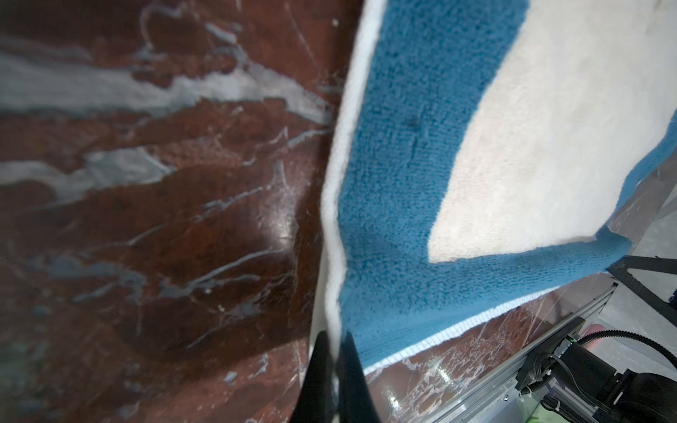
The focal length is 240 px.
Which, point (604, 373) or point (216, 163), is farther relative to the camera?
point (604, 373)

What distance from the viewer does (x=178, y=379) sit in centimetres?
8.0

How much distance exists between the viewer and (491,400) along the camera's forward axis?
312mm

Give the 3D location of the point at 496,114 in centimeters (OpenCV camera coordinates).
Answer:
(5.6, -3.2, 8.4)

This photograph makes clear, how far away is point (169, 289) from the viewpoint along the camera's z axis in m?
0.07

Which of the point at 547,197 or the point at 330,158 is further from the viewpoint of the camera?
the point at 547,197

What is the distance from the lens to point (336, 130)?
73mm

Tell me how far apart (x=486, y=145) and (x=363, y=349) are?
9.8 centimetres

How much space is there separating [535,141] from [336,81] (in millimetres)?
89

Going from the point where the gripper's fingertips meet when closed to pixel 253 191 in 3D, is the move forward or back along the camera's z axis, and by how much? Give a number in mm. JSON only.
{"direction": "back", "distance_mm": 25}

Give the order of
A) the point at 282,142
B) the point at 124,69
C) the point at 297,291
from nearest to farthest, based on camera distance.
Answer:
the point at 124,69 → the point at 282,142 → the point at 297,291

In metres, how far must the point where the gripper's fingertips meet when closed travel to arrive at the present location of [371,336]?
0.03

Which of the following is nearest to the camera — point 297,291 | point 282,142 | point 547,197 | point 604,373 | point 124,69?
point 124,69

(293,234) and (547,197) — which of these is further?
(547,197)

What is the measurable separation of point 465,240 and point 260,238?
8.9 centimetres

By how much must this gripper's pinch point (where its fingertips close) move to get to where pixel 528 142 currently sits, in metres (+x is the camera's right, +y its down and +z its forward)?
(0.080, -0.077, 0.004)

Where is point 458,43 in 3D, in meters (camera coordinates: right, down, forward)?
(0.036, -0.046, 0.071)

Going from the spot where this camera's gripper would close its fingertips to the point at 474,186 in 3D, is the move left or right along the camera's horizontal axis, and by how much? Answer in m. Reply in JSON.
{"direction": "right", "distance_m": 0.055}

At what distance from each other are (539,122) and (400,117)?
65 millimetres

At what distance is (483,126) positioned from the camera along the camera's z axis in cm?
8.3

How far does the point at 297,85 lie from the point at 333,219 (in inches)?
1.60

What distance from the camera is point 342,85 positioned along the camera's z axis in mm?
70

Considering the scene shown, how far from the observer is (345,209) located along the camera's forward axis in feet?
0.28

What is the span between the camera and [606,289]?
49.3 cm

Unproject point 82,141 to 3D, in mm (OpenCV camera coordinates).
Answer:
(-52, -13, 49)

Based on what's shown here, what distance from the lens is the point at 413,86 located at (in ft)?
0.24
